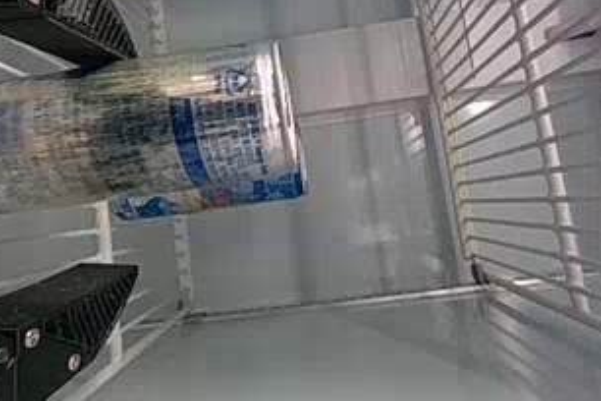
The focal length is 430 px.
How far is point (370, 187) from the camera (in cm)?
43.9
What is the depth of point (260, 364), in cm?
26.6
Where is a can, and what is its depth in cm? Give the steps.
Position in the image: (171, 122)
Edges: (102, 69), (118, 192)
Size in pixels = sqrt((118 - 102)^2 + (192 - 69)^2) = 124 px
True size: about 4.5 cm
Depth = focal length * true size / size in pixels = 430 * 4.5 / 124 = 15.6 cm
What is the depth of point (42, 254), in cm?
40.5
